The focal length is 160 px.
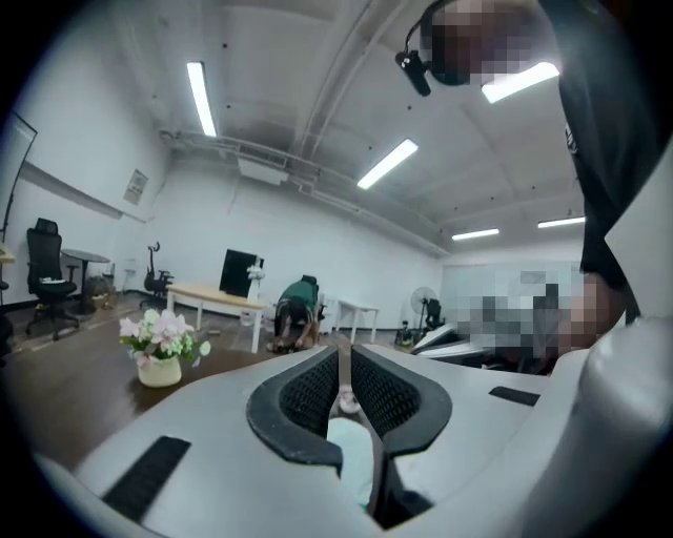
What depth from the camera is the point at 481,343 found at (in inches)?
5.44

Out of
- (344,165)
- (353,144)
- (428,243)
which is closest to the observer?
(353,144)

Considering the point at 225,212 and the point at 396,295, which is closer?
the point at 225,212

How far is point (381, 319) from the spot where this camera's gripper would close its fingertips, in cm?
442.3

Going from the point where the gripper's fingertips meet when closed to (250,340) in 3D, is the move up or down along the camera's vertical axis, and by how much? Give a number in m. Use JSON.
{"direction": "down", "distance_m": 1.062}

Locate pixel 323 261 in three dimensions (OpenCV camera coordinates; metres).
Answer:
(-0.378, -0.149, 3.582)

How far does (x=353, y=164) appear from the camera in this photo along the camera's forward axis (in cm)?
311.5

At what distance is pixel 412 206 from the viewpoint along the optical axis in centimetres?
429.7

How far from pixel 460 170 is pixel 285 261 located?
412.7 centimetres

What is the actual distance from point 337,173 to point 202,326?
3.384 m

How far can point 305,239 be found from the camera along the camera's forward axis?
3.431 meters

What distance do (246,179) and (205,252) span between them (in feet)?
5.834

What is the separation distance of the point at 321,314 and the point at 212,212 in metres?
3.037

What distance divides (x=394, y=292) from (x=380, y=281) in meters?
0.631

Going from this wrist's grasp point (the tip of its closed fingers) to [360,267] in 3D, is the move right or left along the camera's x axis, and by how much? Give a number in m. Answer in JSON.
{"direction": "right", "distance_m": 0.496}

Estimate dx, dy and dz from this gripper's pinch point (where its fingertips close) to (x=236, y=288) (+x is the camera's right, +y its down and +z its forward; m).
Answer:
(-1.141, 0.174, 1.438)

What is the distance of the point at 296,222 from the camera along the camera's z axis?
3.359 m

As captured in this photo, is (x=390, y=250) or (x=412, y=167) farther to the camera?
(x=390, y=250)

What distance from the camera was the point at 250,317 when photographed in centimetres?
268.1

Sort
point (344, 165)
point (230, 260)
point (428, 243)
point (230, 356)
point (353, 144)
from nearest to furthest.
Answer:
point (230, 356), point (230, 260), point (353, 144), point (344, 165), point (428, 243)

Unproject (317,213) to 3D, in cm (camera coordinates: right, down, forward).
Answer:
(-53.2, -125.0, 355.3)

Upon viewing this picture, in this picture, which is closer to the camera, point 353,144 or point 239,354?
point 239,354

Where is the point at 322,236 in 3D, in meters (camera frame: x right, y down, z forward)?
(-0.406, -0.706, 3.591)

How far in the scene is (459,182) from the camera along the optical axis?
2.826 meters

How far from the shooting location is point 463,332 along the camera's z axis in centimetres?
17.8

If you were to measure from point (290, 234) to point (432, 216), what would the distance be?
439.8 cm

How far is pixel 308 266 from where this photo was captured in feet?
11.299
